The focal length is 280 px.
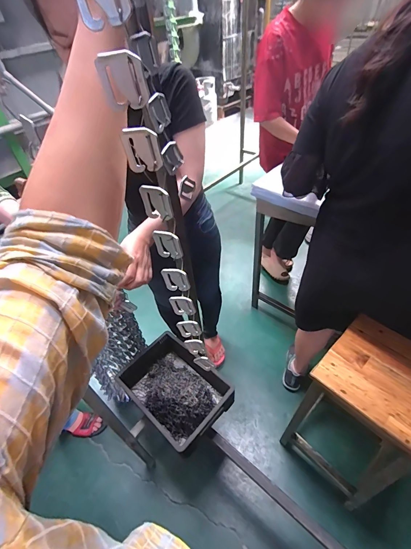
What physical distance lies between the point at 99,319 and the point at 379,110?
24.63 inches

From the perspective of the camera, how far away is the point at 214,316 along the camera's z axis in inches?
53.79

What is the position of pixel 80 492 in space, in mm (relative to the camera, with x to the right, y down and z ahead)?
(-499, 868, 1119)

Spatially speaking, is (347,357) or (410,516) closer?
(347,357)

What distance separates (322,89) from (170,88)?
1.159ft

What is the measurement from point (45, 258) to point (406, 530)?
1.38 m

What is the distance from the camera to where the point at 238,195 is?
2527 mm

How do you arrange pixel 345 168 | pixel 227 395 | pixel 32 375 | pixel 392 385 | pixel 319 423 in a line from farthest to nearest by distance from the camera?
pixel 319 423 > pixel 227 395 > pixel 392 385 > pixel 345 168 > pixel 32 375

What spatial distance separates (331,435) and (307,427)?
104mm

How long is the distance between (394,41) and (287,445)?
130.0cm

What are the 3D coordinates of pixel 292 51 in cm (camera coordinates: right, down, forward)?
(33.1, -84.7, 106.9)

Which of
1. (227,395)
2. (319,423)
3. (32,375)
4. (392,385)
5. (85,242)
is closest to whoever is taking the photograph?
(32,375)

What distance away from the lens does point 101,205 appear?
10.39 inches

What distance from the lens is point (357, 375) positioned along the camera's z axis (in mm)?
731

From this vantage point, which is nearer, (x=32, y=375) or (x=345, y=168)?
(x=32, y=375)

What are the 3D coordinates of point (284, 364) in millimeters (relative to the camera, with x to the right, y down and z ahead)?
(392, 448, 1394)

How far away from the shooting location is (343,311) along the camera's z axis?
2.757 feet

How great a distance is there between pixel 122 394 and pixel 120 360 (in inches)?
12.25

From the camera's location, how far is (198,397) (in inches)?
34.90

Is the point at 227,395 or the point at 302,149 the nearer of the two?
the point at 302,149

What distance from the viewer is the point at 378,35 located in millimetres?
518

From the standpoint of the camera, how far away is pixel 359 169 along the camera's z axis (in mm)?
605

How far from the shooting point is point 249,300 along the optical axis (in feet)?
5.69
